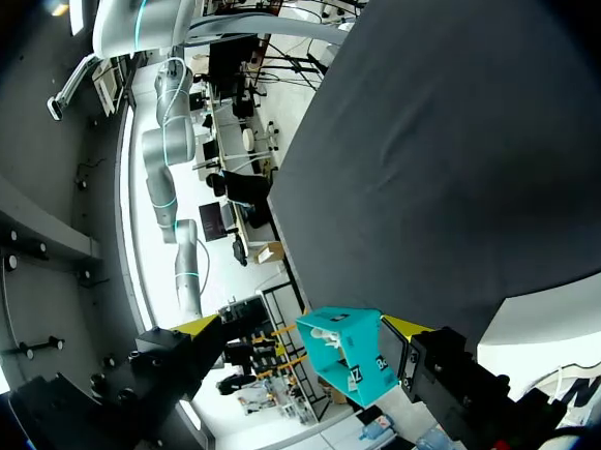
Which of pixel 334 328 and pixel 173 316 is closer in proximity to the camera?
pixel 334 328

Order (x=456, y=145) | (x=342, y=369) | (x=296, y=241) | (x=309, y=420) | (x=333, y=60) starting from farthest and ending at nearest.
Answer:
(x=309, y=420)
(x=296, y=241)
(x=342, y=369)
(x=333, y=60)
(x=456, y=145)

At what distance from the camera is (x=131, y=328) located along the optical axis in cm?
216.1

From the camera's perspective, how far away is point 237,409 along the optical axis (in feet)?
8.307

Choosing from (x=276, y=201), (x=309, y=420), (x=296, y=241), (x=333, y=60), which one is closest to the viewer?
(x=333, y=60)

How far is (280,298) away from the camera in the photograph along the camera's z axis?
11.159ft

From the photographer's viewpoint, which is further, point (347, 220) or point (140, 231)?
point (140, 231)

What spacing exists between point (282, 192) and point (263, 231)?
2608 millimetres

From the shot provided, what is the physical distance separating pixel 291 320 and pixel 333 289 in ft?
9.348

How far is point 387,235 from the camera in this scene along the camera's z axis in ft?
1.642

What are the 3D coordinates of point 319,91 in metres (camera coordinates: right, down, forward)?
(0.056, -0.411, 0.580)

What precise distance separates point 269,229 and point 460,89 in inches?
138.34

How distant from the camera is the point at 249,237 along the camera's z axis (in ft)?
11.490

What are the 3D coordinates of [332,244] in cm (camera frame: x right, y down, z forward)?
(11.2, 6.8, 75.3)

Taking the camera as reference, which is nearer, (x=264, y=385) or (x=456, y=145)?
(x=456, y=145)

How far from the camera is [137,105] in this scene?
344.3 centimetres

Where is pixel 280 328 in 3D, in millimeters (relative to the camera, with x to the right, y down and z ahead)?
(-320, 1663, 3234)

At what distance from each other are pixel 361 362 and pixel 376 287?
0.226 m

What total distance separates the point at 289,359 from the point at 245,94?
4307mm

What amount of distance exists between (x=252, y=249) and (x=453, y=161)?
3.105 metres

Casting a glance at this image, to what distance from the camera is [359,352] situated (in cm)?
52.0

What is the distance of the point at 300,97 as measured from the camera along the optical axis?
211.9 cm

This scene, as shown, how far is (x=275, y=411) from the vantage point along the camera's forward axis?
266.7cm
